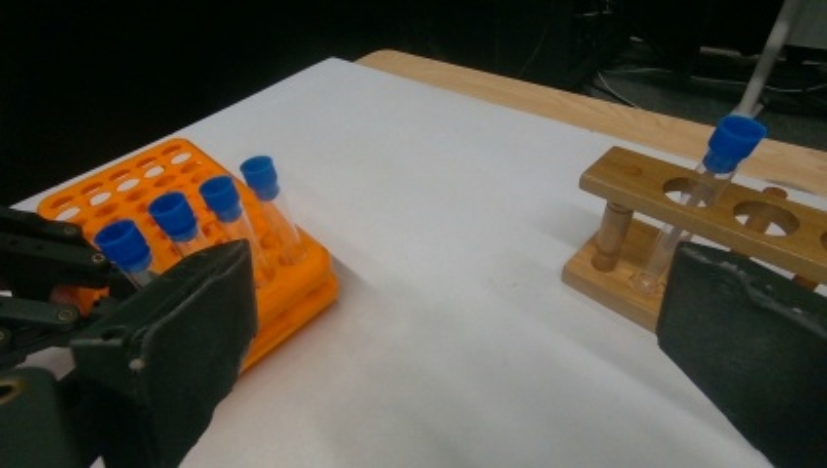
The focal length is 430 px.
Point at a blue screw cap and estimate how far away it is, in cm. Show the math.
Location: (256, 168)
Edges: (253, 156), (267, 199)
Size in the image = √((267 - 253)² + (199 - 156)²) = 45 px
Actual size ≈ 2.2 cm
Distance = focal length · actual size / size in the image = 430 · 2.2 / 45 = 21.0 cm
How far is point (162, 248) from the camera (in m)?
0.274
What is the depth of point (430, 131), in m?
0.433
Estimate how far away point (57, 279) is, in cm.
20.9
